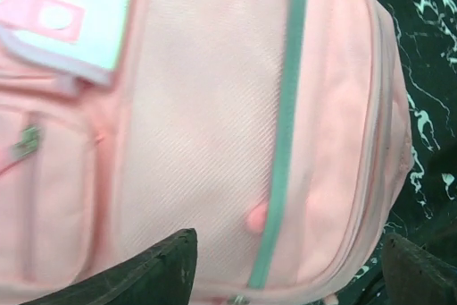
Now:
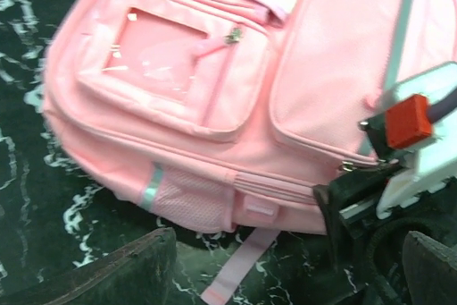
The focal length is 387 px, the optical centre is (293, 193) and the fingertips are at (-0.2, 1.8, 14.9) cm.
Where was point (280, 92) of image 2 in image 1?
[123, 219]
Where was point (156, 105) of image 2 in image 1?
out of view
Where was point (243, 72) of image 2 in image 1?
[60, 194]
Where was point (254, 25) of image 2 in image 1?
[58, 112]
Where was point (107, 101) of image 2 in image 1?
out of view
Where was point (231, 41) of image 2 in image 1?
[28, 151]
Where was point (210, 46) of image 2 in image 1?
out of view
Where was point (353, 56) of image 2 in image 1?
[219, 151]
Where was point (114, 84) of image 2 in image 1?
out of view
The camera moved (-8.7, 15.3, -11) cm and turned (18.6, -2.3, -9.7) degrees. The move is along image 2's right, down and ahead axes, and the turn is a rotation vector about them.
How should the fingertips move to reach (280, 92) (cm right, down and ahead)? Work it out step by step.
In image 1: (123, 219)
Lens distortion: small
Corrected for the turn = (123, 219) rotated by (-18.6, 2.3, 9.7) degrees = (118, 320)
Parallax in y = 320 − 92 = 228 px
Pixels from centre = 320 − 193 = 127 px
Depth = (focal length × move down − pixels from centre × move ahead) / parallax = (387 × 15.3 − 127 × (-11)) / 228 = (5921.1 − (-1397)) / 228 = 7318.1 / 228 = 32.1 cm
Right of the camera = (x − centre x) × depth / focal length = (280 − 293) × 32.1 / 387 = -1.1 cm
Down from the camera = (y − centre y) × depth / focal length = (92 − 193) × 32.1 / 387 = -8.4 cm
Offset = (right, down, depth) − fingertips = (-1.1, -8.4, 32.1) − (-0.2, 1.8, 14.9) = (-0.9, -10.2, 17.2) cm
Would closing now pinch that exact spot? no
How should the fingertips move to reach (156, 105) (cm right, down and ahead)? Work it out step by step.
In image 1: out of view, so can't triangulate
Estimated depth ≈ 32.2 cm
Right of the camera = (x − centre x) × depth / focal length = (156 − 293) × 32.2 / 387 = -11.4 cm
Down from the camera = (y − centre y) × depth / focal length = (105 − 193) × 32.2 / 387 = -7.3 cm
Offset = (right, down, depth) − fingertips = (-11.4, -7.3, 32.2) − (-0.2, 1.8, 14.9) = (-11.2, -9.1, 17.3) cm
Would closing now pinch that exact spot? no
